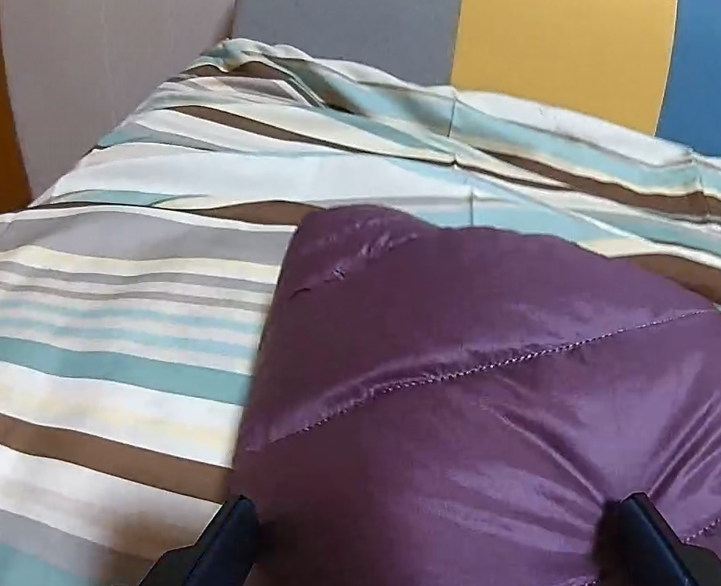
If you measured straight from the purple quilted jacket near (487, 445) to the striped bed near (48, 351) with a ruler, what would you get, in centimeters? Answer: They're about 24.8 cm apart.
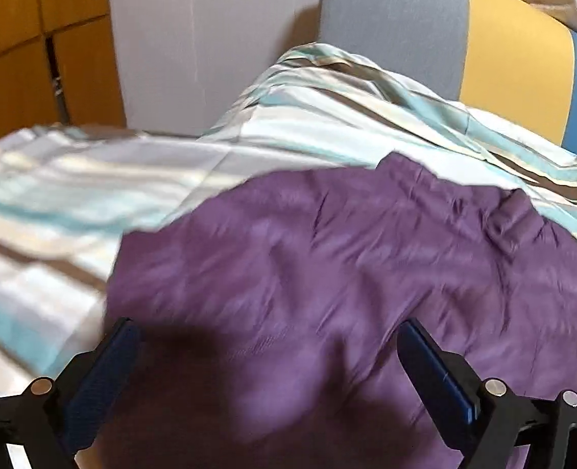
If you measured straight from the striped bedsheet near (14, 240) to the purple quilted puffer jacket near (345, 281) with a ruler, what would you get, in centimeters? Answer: They're about 28.4 cm apart.
